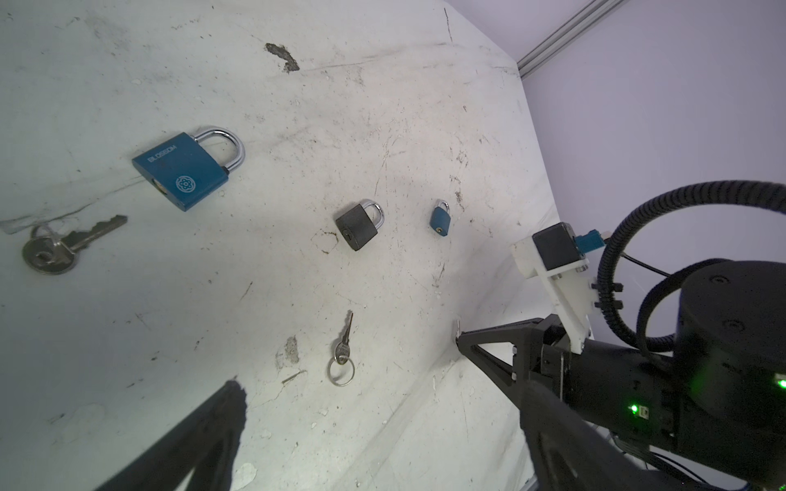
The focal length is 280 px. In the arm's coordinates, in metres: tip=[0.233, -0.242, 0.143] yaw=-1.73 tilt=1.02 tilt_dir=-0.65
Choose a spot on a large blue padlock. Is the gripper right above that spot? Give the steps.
Large blue padlock: at (183, 170)
Where the gripper would land: (269, 383)
Error right in the image ≈ -0.076 m
Error up in the image ≈ 0.118 m
Image right, in the arm's axes = (cos(yaw), sin(yaw)) = (cos(-1.73), sin(-1.73)) = (-0.159, -0.987)
Image up, in the arm's axes = (-sin(yaw), cos(yaw)) = (0.987, -0.159)
Move = error right · image right + error up · image up = -0.076 · (-0.159, -0.987) + 0.118 · (0.987, -0.159) = (0.129, 0.056) m
New position = tip + move = (0.233, -0.242) + (0.129, 0.056) = (0.362, -0.186) m
Length of the move = √(0.129² + 0.056²) = 0.141 m
Lined up (within 0.02 m)? 0.141 ≥ 0.02, so no
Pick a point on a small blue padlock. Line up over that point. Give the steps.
Small blue padlock: at (439, 219)
Where the gripper would land: (269, 383)
Error right in the image ≈ 0.167 m
Error up in the image ≈ 0.157 m
Image right, in the arm's axes = (cos(yaw), sin(yaw)) = (cos(-1.73), sin(-1.73)) = (-0.159, -0.987)
Image up, in the arm's axes = (-sin(yaw), cos(yaw)) = (0.987, -0.159)
Move = error right · image right + error up · image up = 0.167 · (-0.159, -0.987) + 0.157 · (0.987, -0.159) = (0.128, -0.190) m
New position = tip + move = (0.233, -0.242) + (0.128, -0.190) = (0.361, -0.432) m
Length of the move = √(0.128² + (-0.190)²) = 0.229 m
Lined up before the move (within 0.02 m)? 0.229 ≥ 0.02, so no
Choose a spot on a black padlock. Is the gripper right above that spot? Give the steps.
Black padlock: at (359, 225)
Where the gripper would land: (269, 383)
Error right in the image ≈ 0.056 m
Error up in the image ≈ 0.118 m
Image right, in the arm's axes = (cos(yaw), sin(yaw)) = (cos(-1.73), sin(-1.73)) = (-0.159, -0.987)
Image up, in the arm's axes = (-sin(yaw), cos(yaw)) = (0.987, -0.159)
Move = error right · image right + error up · image up = 0.056 · (-0.159, -0.987) + 0.118 · (0.987, -0.159) = (0.108, -0.074) m
New position = tip + move = (0.233, -0.242) + (0.108, -0.074) = (0.341, -0.316) m
Length of the move = √(0.108² + (-0.074)²) = 0.131 m
Lined up (within 0.02 m)? 0.131 ≥ 0.02, so no
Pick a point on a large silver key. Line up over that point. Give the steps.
Large silver key: at (64, 248)
Where the gripper would land: (269, 383)
Error right in the image ≈ -0.115 m
Error up in the image ≈ 0.065 m
Image right, in the arm's axes = (cos(yaw), sin(yaw)) = (cos(-1.73), sin(-1.73)) = (-0.159, -0.987)
Image up, in the arm's axes = (-sin(yaw), cos(yaw)) = (0.987, -0.159)
Move = error right · image right + error up · image up = -0.115 · (-0.159, -0.987) + 0.065 · (0.987, -0.159) = (0.082, 0.103) m
New position = tip + move = (0.233, -0.242) + (0.082, 0.103) = (0.315, -0.139) m
Length of the move = √(0.082² + 0.103²) = 0.132 m
Lined up before the move (within 0.02 m)? 0.132 ≥ 0.02, so no
